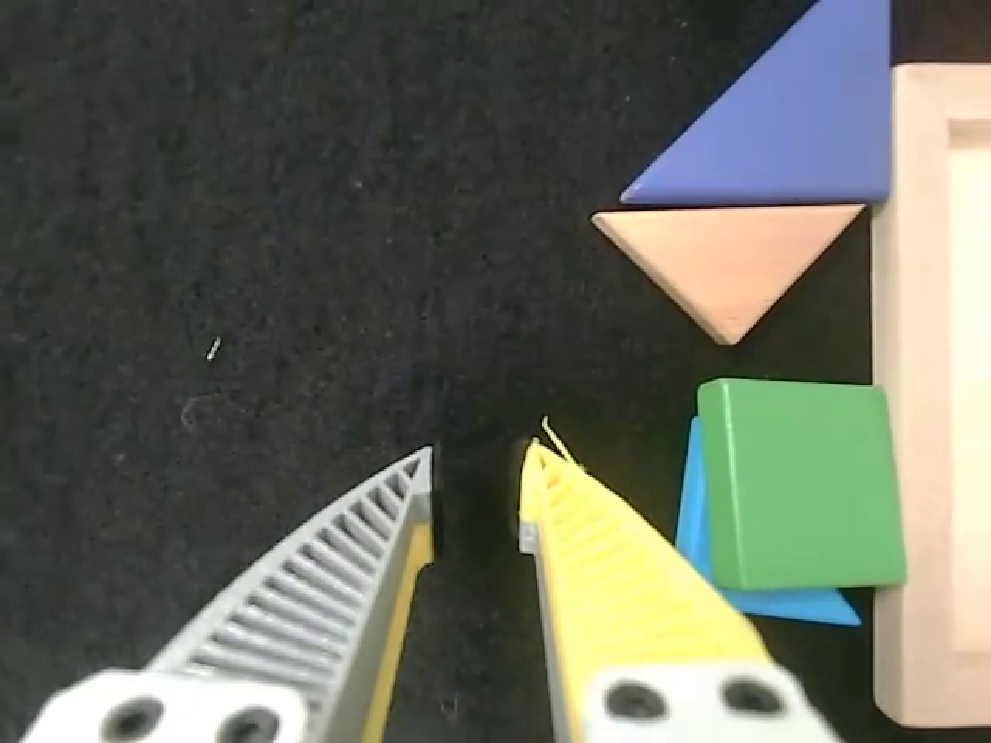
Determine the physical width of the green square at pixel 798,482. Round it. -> 3 cm
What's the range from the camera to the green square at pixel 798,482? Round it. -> 12 cm
